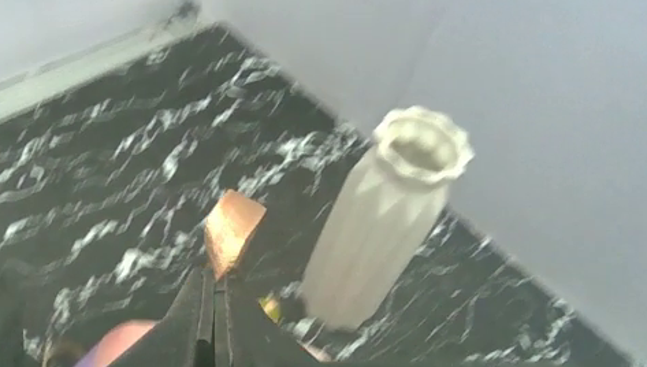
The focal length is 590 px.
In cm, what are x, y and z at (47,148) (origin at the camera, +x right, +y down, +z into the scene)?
(-32.5, -4.2, 65.6)

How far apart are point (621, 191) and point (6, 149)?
64.7 cm

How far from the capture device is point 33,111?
68.4 cm

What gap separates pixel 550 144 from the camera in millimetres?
634

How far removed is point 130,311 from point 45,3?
1.440ft

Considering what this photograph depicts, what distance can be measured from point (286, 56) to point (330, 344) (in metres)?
0.409

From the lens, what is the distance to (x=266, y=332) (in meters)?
0.096

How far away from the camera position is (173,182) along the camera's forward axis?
2.199 feet

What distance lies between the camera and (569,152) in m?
0.624

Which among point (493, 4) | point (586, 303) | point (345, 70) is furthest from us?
point (345, 70)

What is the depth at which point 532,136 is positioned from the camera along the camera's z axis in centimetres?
64.0

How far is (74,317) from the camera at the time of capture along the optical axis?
0.541 meters

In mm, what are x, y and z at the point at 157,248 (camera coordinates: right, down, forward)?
(-177, 69, 612)

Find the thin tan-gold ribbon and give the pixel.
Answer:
[235,232]

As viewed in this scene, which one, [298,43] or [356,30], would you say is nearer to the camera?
[356,30]

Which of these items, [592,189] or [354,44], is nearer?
[592,189]

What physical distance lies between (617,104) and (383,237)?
0.839 ft

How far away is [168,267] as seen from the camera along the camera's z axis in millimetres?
601
